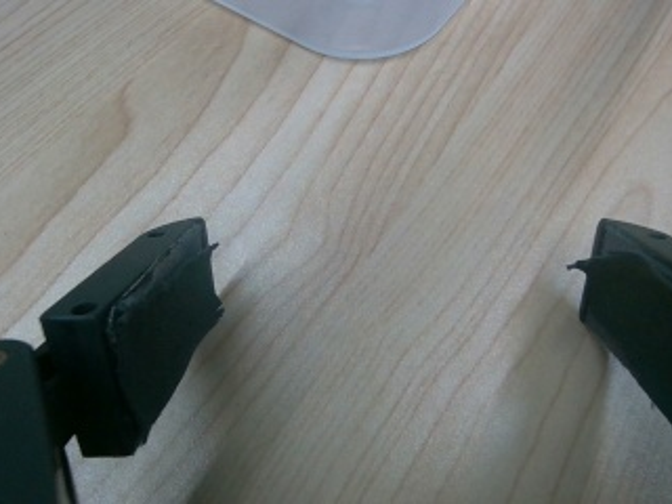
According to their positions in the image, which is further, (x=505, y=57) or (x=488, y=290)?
(x=505, y=57)

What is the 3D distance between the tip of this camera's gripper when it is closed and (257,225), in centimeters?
3.7

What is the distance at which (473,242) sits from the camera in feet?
0.349

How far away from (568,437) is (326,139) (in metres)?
0.089

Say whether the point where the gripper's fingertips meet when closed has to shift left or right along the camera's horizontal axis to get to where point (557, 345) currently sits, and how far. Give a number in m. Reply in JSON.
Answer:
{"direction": "right", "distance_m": 0.031}

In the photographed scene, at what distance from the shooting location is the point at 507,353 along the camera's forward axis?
95 mm

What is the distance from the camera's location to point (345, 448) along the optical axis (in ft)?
0.294

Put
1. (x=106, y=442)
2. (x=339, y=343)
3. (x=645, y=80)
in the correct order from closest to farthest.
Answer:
(x=106, y=442)
(x=339, y=343)
(x=645, y=80)

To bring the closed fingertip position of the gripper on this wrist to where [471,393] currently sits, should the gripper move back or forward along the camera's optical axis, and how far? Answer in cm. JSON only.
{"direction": "back", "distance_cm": 1.8}

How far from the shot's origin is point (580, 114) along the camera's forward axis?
0.120m

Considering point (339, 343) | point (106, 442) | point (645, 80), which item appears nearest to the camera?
point (106, 442)

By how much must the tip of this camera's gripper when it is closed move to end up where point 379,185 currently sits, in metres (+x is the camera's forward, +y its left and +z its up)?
(0.003, 0.006, 0.019)

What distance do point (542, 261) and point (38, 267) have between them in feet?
0.384

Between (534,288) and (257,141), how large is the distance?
78mm

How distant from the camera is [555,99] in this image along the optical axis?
0.123m

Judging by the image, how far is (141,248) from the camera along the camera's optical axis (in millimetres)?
81

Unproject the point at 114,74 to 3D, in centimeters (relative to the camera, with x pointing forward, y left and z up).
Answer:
(13.4, 6.3, 5.1)

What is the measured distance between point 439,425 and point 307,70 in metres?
0.100

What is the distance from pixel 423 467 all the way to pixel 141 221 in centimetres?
8.5

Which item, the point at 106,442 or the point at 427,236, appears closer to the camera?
the point at 106,442

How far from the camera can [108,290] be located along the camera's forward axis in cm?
6.8

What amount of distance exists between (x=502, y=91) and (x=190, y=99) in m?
0.087

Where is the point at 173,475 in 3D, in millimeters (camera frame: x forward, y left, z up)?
(90, 31, -43)

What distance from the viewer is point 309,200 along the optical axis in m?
0.113

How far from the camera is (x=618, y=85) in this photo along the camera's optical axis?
12.4 cm

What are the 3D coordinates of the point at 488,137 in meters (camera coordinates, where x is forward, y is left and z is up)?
(0.118, -0.040, 0.030)

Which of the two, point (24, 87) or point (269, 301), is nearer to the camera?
point (269, 301)
